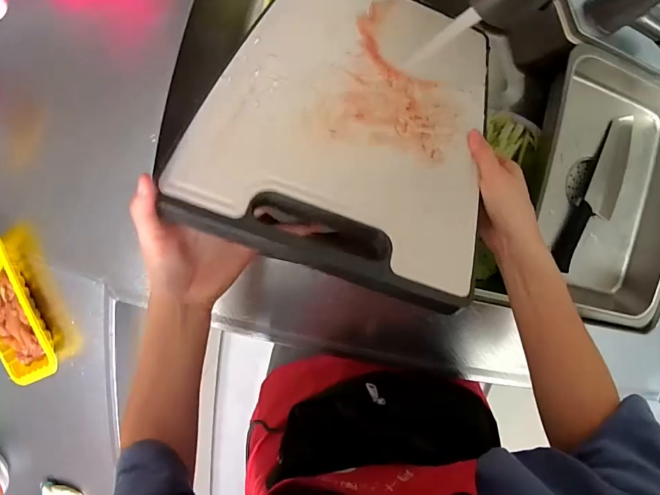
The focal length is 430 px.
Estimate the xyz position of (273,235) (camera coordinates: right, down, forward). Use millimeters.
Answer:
(-43, -9, 324)

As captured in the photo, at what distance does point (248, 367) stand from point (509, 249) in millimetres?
1231

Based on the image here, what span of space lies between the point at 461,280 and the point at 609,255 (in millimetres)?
406

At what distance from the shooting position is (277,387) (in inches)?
25.27

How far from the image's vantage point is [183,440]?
0.37 metres

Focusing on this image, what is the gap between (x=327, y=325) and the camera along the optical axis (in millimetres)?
579

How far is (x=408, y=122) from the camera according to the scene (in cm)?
38.6

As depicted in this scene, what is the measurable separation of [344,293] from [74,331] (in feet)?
1.33

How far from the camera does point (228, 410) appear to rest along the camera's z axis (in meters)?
1.45

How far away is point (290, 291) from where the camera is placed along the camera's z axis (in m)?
0.56

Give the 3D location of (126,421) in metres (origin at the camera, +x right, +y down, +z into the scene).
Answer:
(-0.194, 0.160, 0.345)

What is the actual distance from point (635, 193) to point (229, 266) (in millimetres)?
605

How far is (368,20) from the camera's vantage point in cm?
44.0

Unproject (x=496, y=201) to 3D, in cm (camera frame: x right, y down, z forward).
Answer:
(14.8, -4.2, 36.2)

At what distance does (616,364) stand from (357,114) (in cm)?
59.3

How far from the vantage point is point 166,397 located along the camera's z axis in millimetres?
346

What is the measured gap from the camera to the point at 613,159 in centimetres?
54.0
